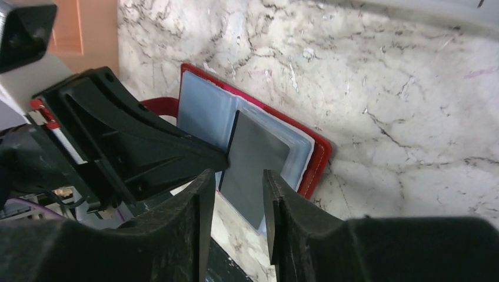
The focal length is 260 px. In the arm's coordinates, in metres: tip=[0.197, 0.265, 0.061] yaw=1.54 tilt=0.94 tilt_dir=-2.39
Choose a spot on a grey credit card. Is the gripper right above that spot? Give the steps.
Grey credit card: pixel (259, 152)
Going straight down, the gripper lands at: (280, 158)
Offset right in the picture ≈ -0.019 m
Offset up in the picture ≈ 0.000 m
Picture right, in the arm's axes = (cos(yaw), sin(yaw)) = (cos(1.54), sin(1.54)) = (0.031, 1.000)
Picture up, in the arm's axes = (-sin(yaw), cos(yaw)) = (-1.000, 0.031)
Move = offset right × picture right + offset up × picture up = -0.019 × (0.031, 1.000) + 0.000 × (-1.000, 0.031) = (-0.001, -0.019) m
Target = tip + move = (0.197, 0.265) + (-0.001, -0.019) = (0.196, 0.246) m
Distance to move = √((-0.001)² + (-0.019)²) = 0.019 m
Lined up (within 0.02 m)? 0.019 < 0.02, so yes
